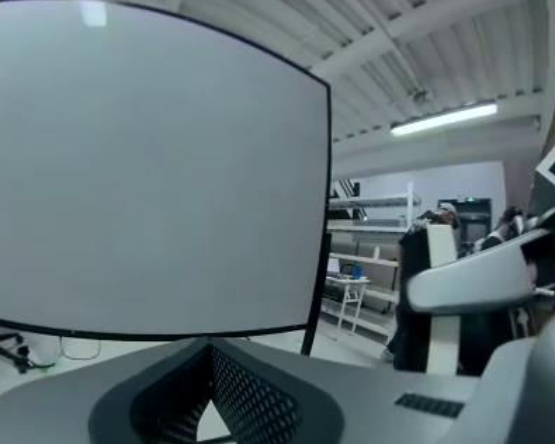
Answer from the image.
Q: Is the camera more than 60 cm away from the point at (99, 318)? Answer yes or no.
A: No
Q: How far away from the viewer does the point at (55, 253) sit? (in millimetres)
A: About 269 mm
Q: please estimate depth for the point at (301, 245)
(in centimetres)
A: About 66.2 cm
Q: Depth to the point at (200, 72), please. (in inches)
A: About 18.4 in
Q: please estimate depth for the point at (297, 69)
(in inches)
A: About 26.8 in
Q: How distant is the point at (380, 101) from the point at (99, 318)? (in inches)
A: About 128.2 in
